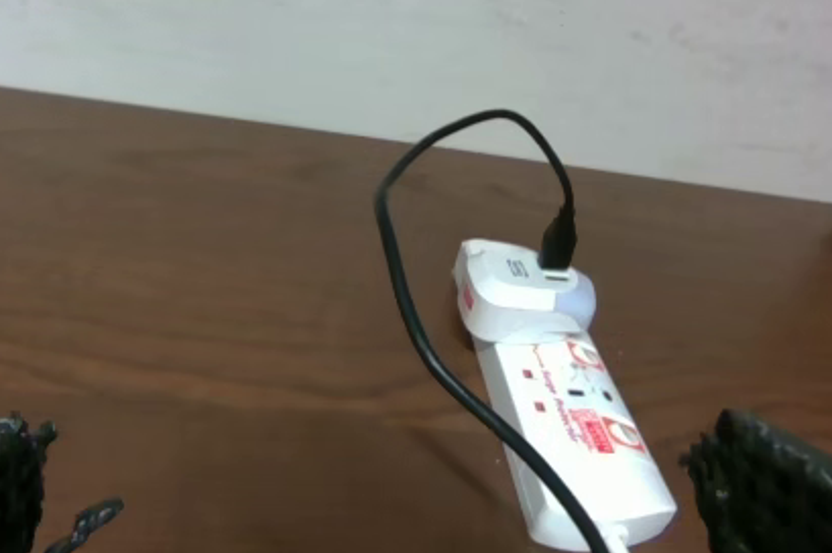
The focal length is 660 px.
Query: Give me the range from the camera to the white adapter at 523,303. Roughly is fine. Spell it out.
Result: thirteen inches
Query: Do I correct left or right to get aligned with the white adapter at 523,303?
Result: right
